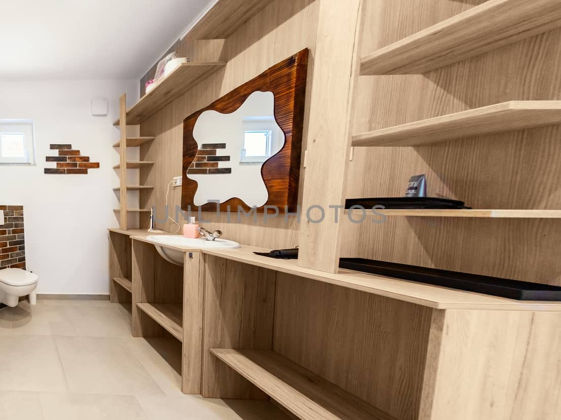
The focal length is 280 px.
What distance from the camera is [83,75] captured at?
2.91m

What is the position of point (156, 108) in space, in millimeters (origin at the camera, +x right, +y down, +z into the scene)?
(-1237, -1008, 2734)

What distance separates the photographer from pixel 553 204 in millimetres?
804

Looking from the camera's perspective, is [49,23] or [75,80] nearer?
[49,23]

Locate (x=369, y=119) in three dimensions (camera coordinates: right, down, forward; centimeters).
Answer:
(36, -37, 118)

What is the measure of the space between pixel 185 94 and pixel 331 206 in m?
1.98

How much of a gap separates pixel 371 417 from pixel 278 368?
19.3 inches

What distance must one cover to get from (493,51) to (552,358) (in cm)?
86

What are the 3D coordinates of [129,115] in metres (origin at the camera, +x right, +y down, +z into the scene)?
(-1.61, -1.00, 2.91)

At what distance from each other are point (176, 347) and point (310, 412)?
1.49 metres

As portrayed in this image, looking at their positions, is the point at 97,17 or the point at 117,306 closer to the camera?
the point at 97,17

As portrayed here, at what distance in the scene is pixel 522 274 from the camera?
84cm

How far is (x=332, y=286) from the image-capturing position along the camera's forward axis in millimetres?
1314

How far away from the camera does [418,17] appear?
1.04 m

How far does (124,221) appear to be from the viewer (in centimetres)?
302

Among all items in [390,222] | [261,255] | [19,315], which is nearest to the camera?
[390,222]

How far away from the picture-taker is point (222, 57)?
194cm

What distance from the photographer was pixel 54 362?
1.88 meters

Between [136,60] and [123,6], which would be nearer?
[123,6]

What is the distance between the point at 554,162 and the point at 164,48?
2.85 m

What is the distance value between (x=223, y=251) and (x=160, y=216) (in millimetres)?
1605

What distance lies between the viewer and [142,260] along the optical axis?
227cm

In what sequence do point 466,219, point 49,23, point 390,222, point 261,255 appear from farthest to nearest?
point 49,23
point 261,255
point 390,222
point 466,219
